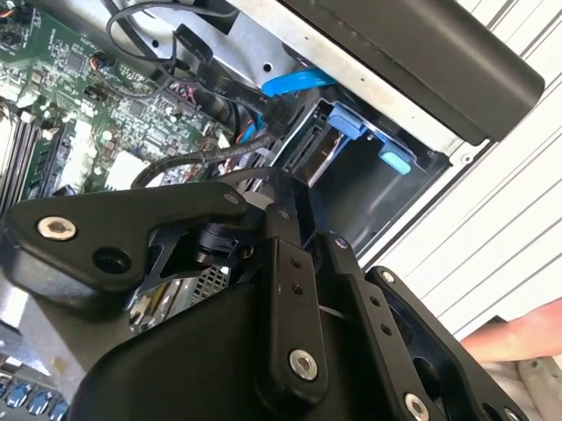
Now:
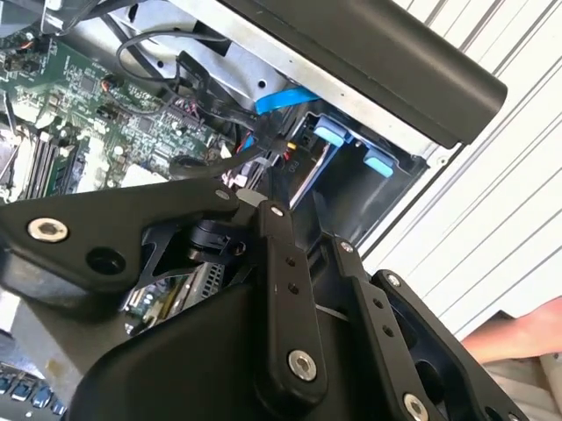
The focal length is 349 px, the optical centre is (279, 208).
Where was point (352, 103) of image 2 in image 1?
[372, 89]
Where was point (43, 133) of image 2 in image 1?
[24, 113]
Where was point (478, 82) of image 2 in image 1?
[512, 71]
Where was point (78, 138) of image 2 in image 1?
[64, 120]
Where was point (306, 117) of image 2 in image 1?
[318, 105]
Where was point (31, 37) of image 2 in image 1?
[12, 5]
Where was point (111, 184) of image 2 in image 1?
[98, 171]
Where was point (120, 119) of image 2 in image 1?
[110, 102]
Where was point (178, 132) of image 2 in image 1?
[173, 119]
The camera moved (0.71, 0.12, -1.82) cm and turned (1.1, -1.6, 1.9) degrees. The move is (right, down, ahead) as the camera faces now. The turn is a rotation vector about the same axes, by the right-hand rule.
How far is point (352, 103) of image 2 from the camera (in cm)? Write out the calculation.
Same point in image 1: (372, 89)
Lens distortion: small
Corrected for the turn = (372, 89) rotated by (-1.1, 1.6, -1.9) degrees = (378, 92)
Parallax in x = 378 - 352 = 26 px
Pixels from centre = 378 - 279 = 99 px
Depth = (focal length × move right - pixels from centre × move ahead) / parallax = (349 × 0.71 - 99 × (-1.82)) / 26 = (247.79 - (-180.18)) / 26 = 427.97 / 26 = 16.5 cm
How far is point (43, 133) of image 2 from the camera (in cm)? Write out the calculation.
Same point in image 1: (24, 113)
Lens distortion: small
Corrected for the turn = (24, 113) rotated by (-1.1, 1.6, -1.9) degrees = (37, 130)
Parallax in x = 37 - 43 = -6 px, too small to triangulate
Depth by eye ≈ 32.5 cm
